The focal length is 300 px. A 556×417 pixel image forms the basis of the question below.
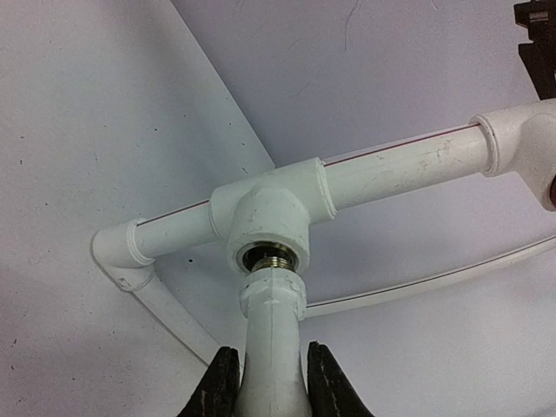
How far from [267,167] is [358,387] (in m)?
0.533

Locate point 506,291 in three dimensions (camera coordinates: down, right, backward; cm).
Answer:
(17.3, 49.2, -48.1)

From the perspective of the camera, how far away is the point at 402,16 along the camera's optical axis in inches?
18.18

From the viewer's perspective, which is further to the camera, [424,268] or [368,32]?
[424,268]

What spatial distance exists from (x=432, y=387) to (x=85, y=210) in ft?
2.037

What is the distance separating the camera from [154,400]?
0.206m

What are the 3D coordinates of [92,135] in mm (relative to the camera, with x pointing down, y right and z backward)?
(-62, -153, -220)

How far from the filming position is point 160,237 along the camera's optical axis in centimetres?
17.6

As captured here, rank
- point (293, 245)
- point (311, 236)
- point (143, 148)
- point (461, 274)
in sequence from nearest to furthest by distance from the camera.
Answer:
point (293, 245)
point (143, 148)
point (461, 274)
point (311, 236)

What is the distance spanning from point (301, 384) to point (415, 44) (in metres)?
0.658

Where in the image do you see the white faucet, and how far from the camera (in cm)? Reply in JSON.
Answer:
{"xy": [274, 347], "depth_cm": 8.2}

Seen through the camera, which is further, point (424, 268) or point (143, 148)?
point (424, 268)

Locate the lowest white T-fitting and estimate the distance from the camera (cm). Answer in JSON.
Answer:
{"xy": [269, 217], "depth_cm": 12.6}

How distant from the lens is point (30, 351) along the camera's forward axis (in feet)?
0.409

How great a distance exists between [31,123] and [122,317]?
0.535 feet

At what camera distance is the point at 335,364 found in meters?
0.078

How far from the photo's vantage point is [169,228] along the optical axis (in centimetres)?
17.3

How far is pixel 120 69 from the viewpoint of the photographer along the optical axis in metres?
0.266

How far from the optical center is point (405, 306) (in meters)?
0.553
